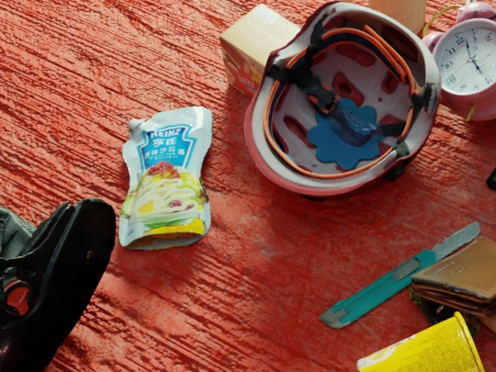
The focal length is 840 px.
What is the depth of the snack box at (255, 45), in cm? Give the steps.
Edges: (276, 12), (228, 82)
Real size ≈ 10.8 cm
Size in pixels = sqrt((276 - 228)^2 + (82 - 12)^2) = 85 px
Depth = focal length * real size / size in pixels = 840 * 10.8 / 85 = 106.7 cm
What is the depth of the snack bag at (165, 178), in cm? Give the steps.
Edges: (167, 110), (165, 248)
Real size ≈ 16.5 cm
Size in pixels = sqrt((167 - 165)^2 + (248 - 110)^2) = 138 px
Depth = focal length * real size / size in pixels = 840 * 16.5 / 138 = 100.4 cm
